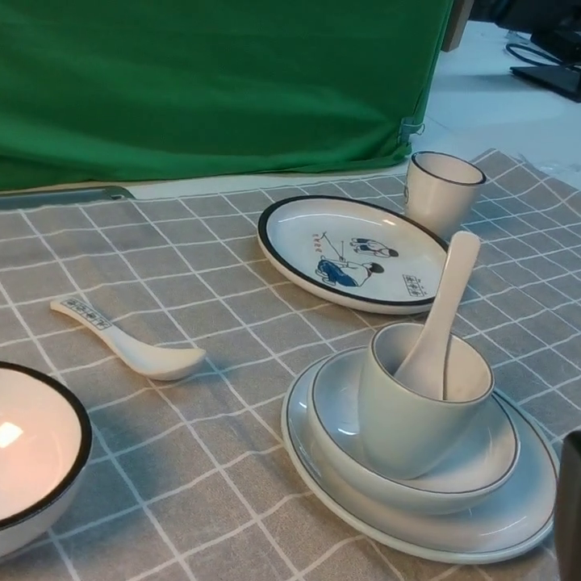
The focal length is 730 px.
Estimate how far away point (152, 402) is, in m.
0.46
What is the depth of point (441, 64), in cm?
144.0
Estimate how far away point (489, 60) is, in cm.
155.8
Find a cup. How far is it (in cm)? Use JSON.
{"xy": [415, 426], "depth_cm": 40.0}
